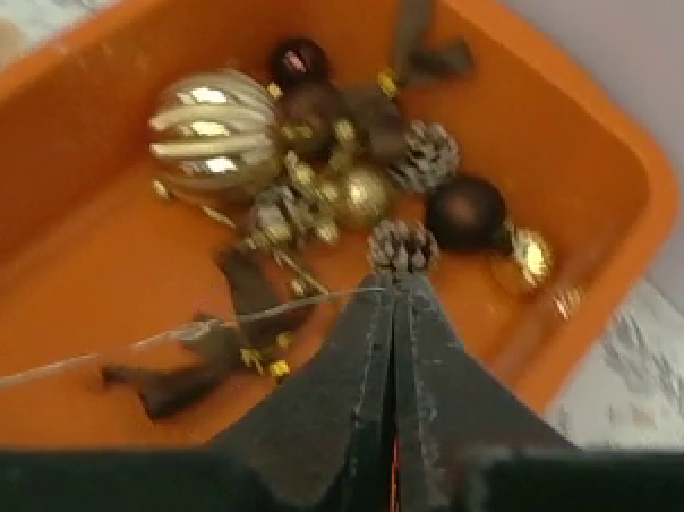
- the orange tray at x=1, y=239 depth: 445 millimeters
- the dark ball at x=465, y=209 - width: 45 millimeters
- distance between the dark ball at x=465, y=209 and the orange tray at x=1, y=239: 244 millimeters
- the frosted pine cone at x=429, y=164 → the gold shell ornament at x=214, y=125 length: 127 millimeters
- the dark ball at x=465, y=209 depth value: 498 millimeters
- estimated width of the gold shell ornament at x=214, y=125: 65 millimeters
